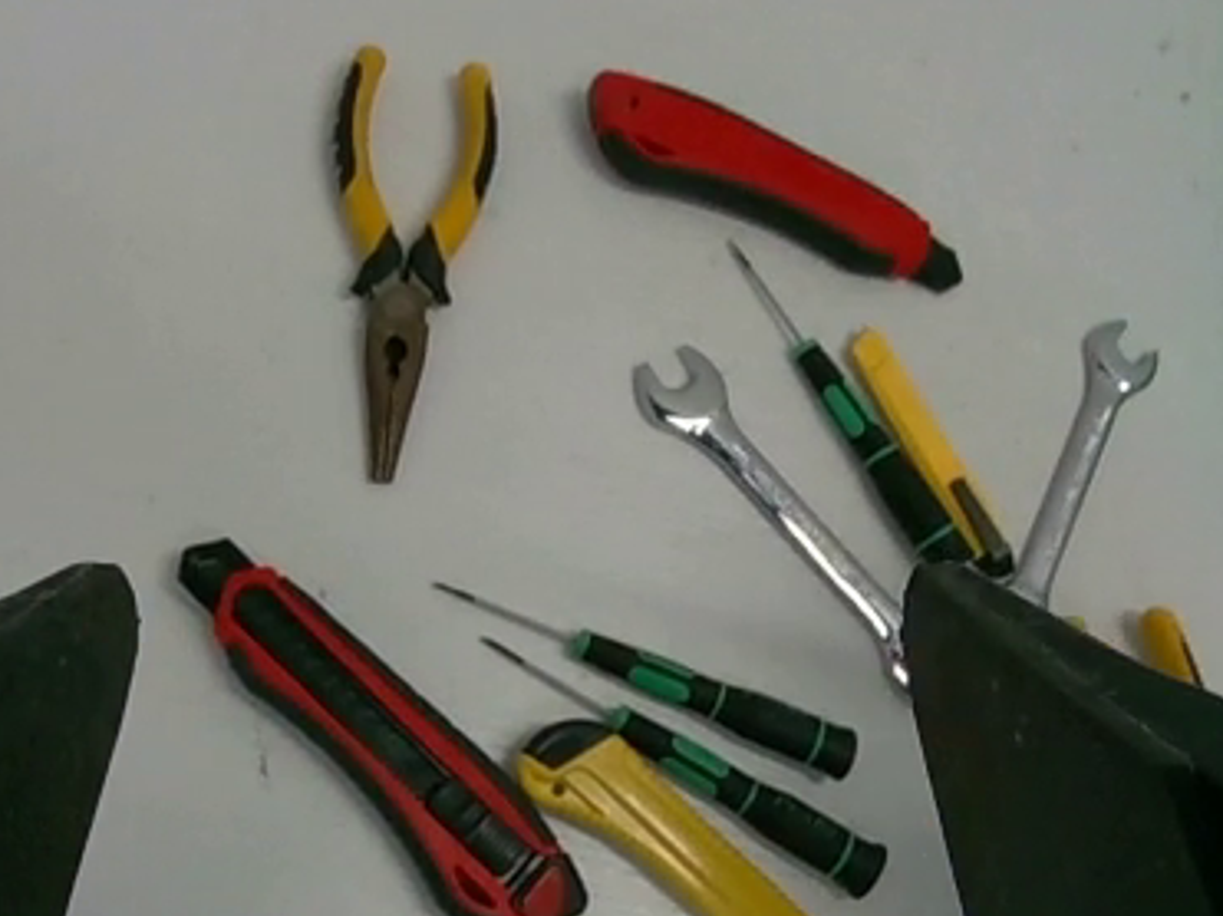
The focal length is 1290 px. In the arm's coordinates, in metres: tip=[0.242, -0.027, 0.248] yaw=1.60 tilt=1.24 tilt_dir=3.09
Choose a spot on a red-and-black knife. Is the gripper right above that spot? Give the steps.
Red-and-black knife: at (670, 143)
Spot straight below the gripper: (377, 782)
Gap right in the picture ~ 0.096 m
Gap up in the picture ~ 0.225 m
Picture right, in the arm's axes = (cos(yaw), sin(yaw)) = (cos(1.60), sin(1.60)) = (-0.029, 1.000)
Picture up, in the arm's axes = (-sin(yaw), cos(yaw)) = (-1.000, -0.029)
Move = gap right * picture right + gap up * picture up = 0.096 * (-0.029, 1.000) + 0.225 * (-1.000, -0.029) = (-0.228, 0.089) m
Goal = tip + move = (0.242, -0.027) + (-0.228, 0.089) = (0.014, 0.062) m
Distance to move = sqrt((-0.228)**2 + 0.089**2) = 0.245 m
Lined up (within 0.02 m)? 0.245 >= 0.02, so no
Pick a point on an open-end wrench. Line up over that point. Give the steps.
Open-end wrench: at (1119, 380)
Spot straight below the gripper: (377, 782)
Gap right in the picture ~ 0.284 m
Gap up in the picture ~ 0.158 m
Picture right, in the arm's axes = (cos(yaw), sin(yaw)) = (cos(1.60), sin(1.60)) = (-0.029, 1.000)
Picture up, in the arm's axes = (-sin(yaw), cos(yaw)) = (-1.000, -0.029)
Move = gap right * picture right + gap up * picture up = 0.284 * (-0.029, 1.000) + 0.158 * (-1.000, -0.029) = (-0.166, 0.279) m
Goal = tip + move = (0.242, -0.027) + (-0.166, 0.279) = (0.076, 0.252) m
Distance to move = sqrt((-0.166)**2 + 0.279**2) = 0.325 m
Already lined up (within 0.02 m)? 0.325 >= 0.02, so no
